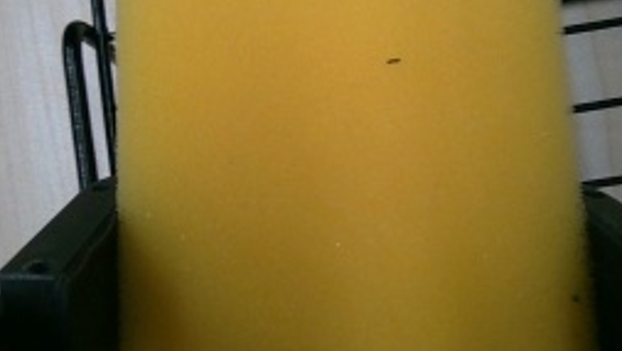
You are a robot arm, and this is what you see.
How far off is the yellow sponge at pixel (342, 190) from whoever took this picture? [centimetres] 7 cm
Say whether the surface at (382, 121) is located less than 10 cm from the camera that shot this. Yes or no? yes
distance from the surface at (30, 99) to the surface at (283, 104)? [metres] 0.12 m
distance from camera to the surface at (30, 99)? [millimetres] 158 mm
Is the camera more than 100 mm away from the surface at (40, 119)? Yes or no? yes
